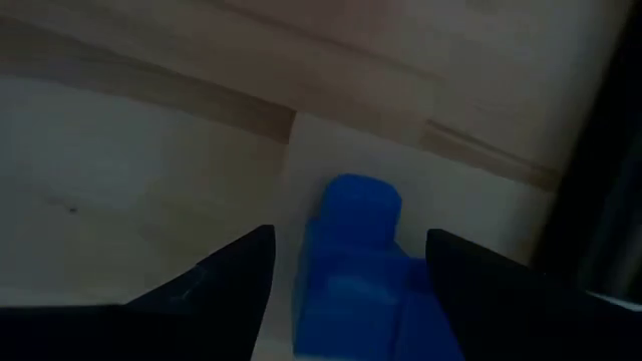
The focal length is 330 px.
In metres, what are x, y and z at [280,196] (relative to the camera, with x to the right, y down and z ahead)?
(-0.017, 0.005, 0.128)

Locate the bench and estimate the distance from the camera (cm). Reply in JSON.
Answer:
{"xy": [119, 130], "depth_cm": 11.8}

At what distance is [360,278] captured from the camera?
0.103 m

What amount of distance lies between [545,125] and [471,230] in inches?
2.10

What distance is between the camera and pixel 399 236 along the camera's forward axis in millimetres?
137

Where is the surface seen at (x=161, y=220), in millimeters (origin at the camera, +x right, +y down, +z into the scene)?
(-63, 14, 125)

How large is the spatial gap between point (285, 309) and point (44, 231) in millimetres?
96

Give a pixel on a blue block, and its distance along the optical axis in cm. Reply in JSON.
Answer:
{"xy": [350, 266], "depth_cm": 10.2}

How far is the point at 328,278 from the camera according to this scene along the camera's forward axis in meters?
0.102

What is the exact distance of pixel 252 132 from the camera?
0.124 metres

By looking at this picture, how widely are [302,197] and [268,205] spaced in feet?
0.045

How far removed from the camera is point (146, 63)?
0.116 m

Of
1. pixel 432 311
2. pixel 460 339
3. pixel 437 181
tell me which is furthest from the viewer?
pixel 437 181

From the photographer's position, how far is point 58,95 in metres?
0.114

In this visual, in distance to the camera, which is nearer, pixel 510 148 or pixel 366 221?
pixel 366 221

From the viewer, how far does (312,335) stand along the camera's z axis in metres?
0.104

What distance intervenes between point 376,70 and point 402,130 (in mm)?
25

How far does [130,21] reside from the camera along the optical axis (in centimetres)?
11.3

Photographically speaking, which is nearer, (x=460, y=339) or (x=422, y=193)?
(x=460, y=339)
